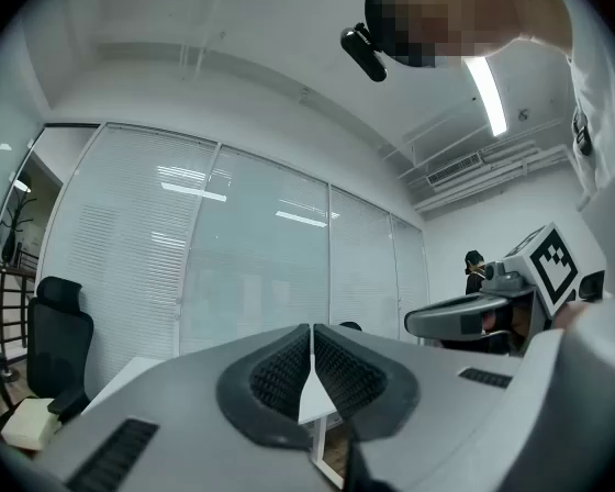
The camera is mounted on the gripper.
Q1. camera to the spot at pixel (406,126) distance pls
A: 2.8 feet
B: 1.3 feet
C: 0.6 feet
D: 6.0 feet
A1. D

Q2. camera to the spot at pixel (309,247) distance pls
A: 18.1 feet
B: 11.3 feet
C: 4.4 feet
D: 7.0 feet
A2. C

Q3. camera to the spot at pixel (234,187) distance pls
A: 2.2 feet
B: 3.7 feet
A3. B

